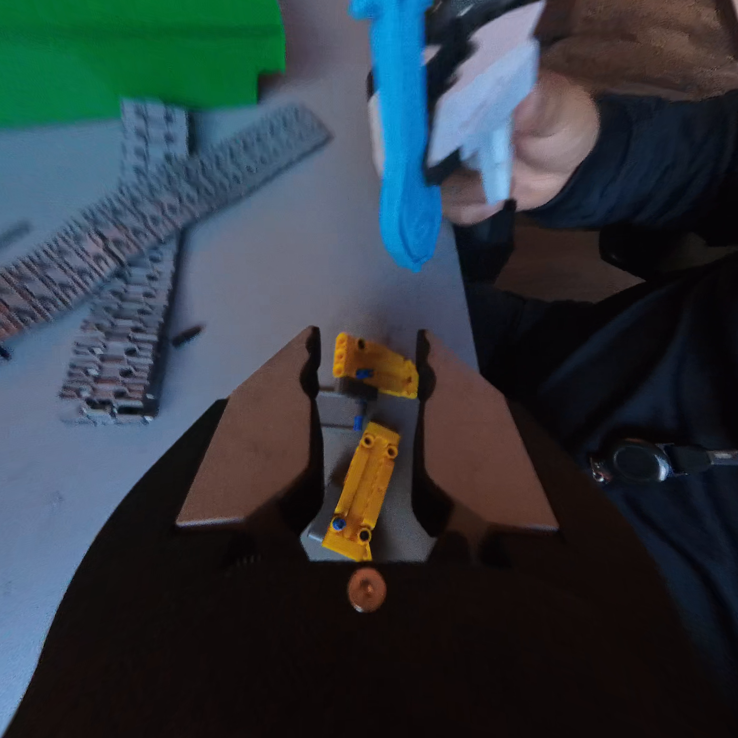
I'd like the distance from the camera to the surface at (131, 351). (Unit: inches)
roughly 6.9 in
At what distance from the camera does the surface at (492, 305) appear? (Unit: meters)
roughly 0.368 m
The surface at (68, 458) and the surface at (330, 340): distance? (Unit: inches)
roughly 6.1 in
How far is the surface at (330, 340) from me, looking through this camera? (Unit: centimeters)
roughly 21.7 cm
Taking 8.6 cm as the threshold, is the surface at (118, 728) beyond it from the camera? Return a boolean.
false
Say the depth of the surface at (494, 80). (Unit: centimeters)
roughly 11.1 cm
